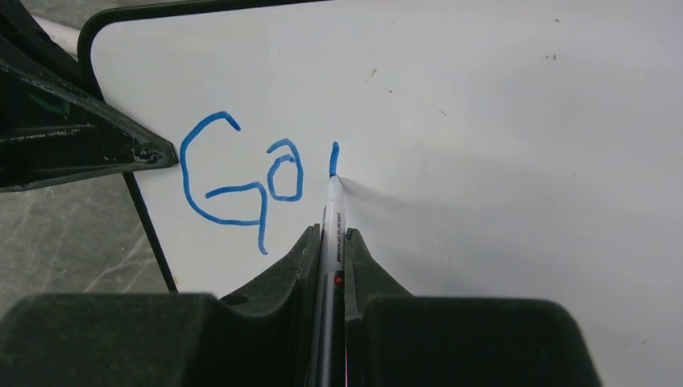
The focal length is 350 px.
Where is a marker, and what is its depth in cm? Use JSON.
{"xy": [320, 359], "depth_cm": 8.3}
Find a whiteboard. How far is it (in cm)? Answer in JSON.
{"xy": [496, 106], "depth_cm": 17.3}
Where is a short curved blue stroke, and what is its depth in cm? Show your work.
Position in the image: (292, 157)
Endpoints: (284, 139), (286, 201)
Size in the image = sqrt((286 - 284)^2 + (201 - 139)^2) = 62 px
Real size ≈ 3.5 cm
Distance = focal length * real size / size in the image = 350 * 3.5 / 62 = 19.8 cm
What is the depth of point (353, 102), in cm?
17.3
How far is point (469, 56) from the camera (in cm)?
16.3
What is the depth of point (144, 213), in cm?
20.2
